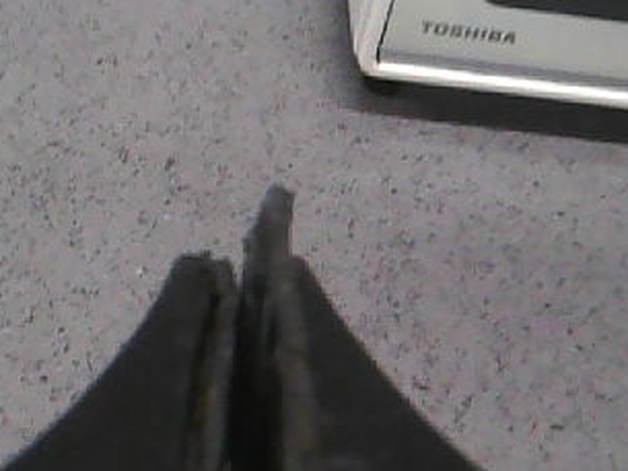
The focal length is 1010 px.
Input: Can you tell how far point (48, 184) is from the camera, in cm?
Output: 39.2 cm
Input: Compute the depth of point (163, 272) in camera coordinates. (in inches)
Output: 14.7 in
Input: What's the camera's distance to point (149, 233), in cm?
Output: 38.4 cm
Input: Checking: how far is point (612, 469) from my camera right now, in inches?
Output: 14.0 in
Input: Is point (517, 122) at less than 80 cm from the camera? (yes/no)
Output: yes
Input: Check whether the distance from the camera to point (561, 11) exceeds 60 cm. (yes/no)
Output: no
